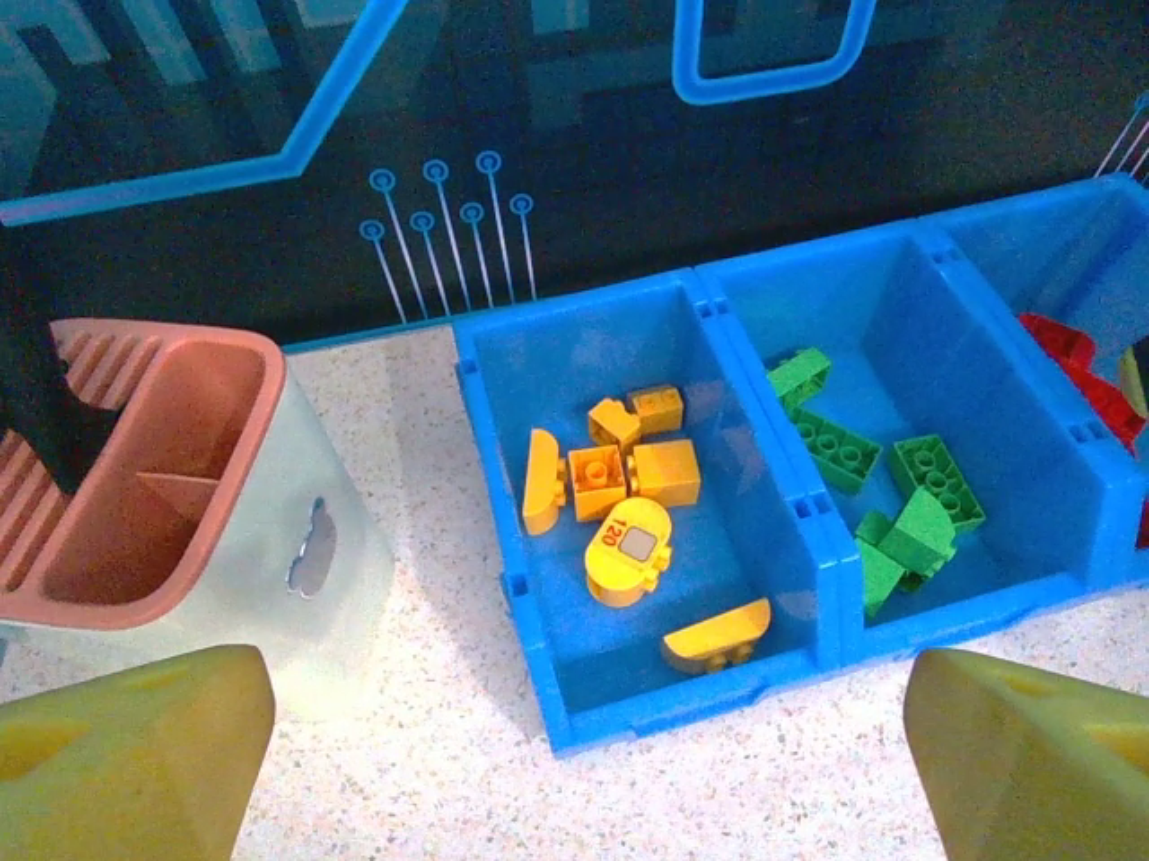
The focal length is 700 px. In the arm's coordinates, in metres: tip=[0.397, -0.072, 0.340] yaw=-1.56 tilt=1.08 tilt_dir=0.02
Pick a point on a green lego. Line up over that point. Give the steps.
Green lego: at (920, 465)
Spot straight below the gripper: (598, 851)
Gap right in the picture: about 0.209 m
Gap up in the picture: about 0.214 m
Picture right, in the arm's axes = (cos(yaw), sin(yaw)) = (cos(-1.56), sin(-1.56)) = (0.011, -1.000)
Picture up, in the arm's axes = (-sin(yaw), cos(yaw)) = (1.000, 0.011)
Move = gap right * picture right + gap up * picture up = 0.209 * (0.011, -1.000) + 0.214 * (1.000, 0.011) = (0.216, -0.207) m
Goal = tip + move = (0.397, -0.072) + (0.216, -0.207) = (0.613, -0.279) m
Distance to move = sqrt(0.216^2 + (-0.207)^2) = 0.299 m
Lined up to begin with (within 0.02 m)? 0.299 >= 0.02, so no
